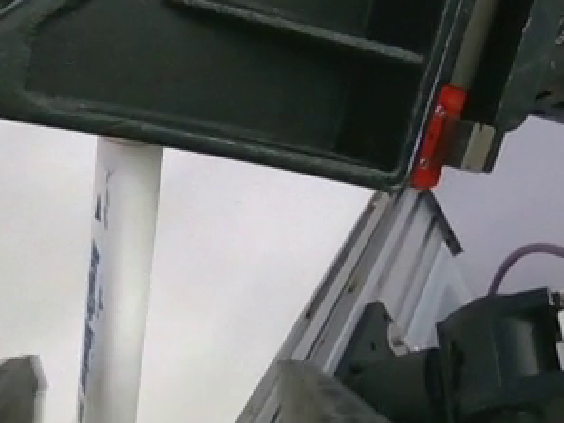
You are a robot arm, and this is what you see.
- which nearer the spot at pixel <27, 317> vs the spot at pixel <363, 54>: the spot at pixel <363, 54>
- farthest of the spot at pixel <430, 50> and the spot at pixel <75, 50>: the spot at pixel <430, 50>
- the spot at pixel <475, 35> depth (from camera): 15.4 centimetres
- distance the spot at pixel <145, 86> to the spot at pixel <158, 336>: 27.0 centimetres
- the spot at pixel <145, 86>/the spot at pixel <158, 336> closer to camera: the spot at pixel <145, 86>
